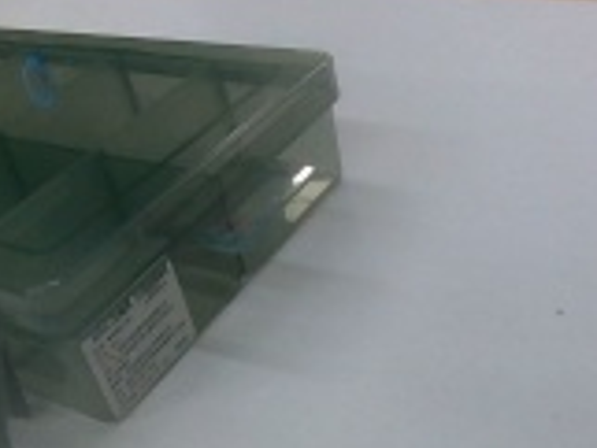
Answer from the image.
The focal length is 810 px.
the point at (331,46) depth - 0.384 metres
the point at (380,346) depth value - 0.217 metres
the point at (398,68) distance to camera - 0.352 metres
estimated depth of the point at (357,372) - 0.211 metres
spatial distance the point at (398,68) to the point at (357,372) - 0.179 metres
nearer of the point at (176,368) and the point at (472,79) - The point at (176,368)
